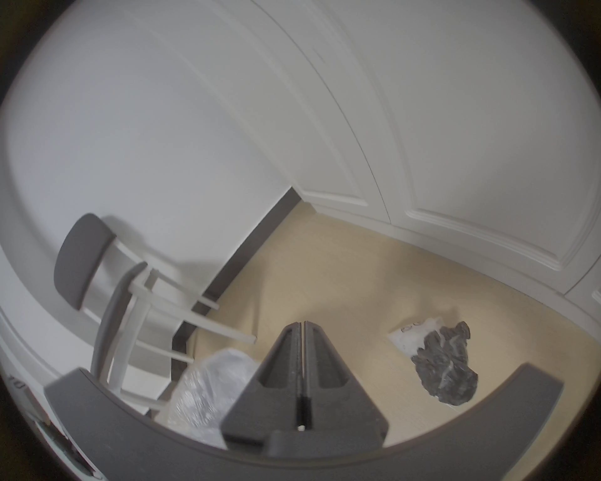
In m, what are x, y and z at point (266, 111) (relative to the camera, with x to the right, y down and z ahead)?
(-0.080, -0.298, 0.306)

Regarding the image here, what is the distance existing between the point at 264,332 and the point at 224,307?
34.7 cm

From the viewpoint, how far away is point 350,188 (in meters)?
0.365

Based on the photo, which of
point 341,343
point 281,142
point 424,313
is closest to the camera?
point 424,313

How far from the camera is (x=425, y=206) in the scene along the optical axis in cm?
23.4

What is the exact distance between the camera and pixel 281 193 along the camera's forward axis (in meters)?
0.834

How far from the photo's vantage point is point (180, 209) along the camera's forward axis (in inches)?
23.70

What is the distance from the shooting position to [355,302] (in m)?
0.393

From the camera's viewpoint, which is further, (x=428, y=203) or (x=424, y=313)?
(x=424, y=313)

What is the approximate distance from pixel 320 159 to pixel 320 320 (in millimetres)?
413

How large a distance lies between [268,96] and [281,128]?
0.086 meters

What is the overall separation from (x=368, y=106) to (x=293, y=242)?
0.586 meters

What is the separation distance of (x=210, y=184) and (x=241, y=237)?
0.297m

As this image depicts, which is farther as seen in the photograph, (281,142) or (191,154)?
(191,154)

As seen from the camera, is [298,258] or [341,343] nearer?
[341,343]

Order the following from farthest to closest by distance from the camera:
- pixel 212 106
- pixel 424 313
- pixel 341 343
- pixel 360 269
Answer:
pixel 212 106 → pixel 360 269 → pixel 341 343 → pixel 424 313

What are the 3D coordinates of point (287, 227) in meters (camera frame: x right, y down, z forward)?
(-0.069, -0.068, 0.807)

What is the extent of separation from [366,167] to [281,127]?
221mm

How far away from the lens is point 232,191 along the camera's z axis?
2.302ft

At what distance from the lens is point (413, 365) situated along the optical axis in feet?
0.754

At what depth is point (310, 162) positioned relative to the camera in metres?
0.389

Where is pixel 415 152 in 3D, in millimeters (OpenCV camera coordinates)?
(153, -120, 174)

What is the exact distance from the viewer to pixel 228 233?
2.469 feet
